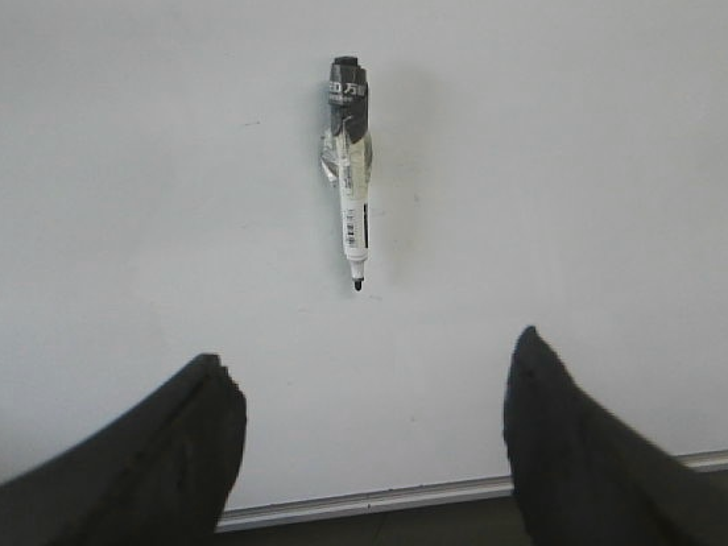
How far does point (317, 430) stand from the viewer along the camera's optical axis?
0.45 meters

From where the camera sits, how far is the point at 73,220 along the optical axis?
0.37 m

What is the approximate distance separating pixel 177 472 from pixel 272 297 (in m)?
0.32

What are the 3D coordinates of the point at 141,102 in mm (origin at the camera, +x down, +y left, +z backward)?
(-92, 120, -350)

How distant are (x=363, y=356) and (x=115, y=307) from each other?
0.16 metres

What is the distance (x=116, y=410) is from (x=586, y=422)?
0.40 metres

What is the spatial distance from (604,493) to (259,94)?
31.2cm

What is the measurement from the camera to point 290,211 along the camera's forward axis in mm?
382

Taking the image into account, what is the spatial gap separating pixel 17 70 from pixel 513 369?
327 millimetres

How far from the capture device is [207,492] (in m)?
0.10

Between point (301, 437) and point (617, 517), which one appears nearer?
point (617, 517)

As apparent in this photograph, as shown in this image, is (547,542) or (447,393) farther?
(447,393)

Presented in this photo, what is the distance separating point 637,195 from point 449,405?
185 mm

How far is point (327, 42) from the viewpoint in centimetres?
34.4

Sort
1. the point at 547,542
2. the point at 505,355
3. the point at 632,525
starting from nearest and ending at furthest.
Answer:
the point at 632,525 → the point at 547,542 → the point at 505,355

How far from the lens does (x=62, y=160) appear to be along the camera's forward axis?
36.0 centimetres

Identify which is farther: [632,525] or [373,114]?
[373,114]

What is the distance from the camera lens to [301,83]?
13.85 inches

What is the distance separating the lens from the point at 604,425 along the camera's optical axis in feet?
0.29

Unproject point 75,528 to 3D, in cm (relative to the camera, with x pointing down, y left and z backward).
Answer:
(2.6, 2.9, -6.7)

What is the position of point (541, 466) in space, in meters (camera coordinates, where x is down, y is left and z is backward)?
(0.030, -0.027, -0.100)

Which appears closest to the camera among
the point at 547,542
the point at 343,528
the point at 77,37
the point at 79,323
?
the point at 547,542

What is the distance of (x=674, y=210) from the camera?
1.309 feet
